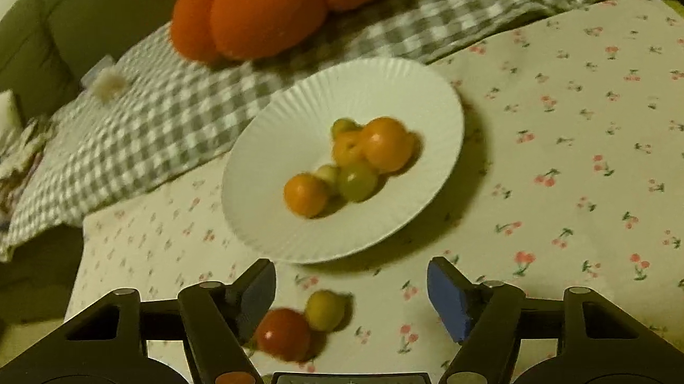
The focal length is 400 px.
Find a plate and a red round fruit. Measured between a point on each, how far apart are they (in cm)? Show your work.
Plate: at (288, 138), depth ≈ 37.7 cm
Red round fruit: at (282, 334), depth ≈ 24.3 cm
Difference across the image ≈ 14.0 cm
Depth difference = 37.7 - 24.3 = 13.4 cm
Distance = sqrt(difference across the image^2 + depth difference^2) = sqrt(14.0^2 + 13.4^2) = 19.4 cm
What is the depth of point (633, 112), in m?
0.251
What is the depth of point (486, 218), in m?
0.263
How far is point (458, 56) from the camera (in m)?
0.361
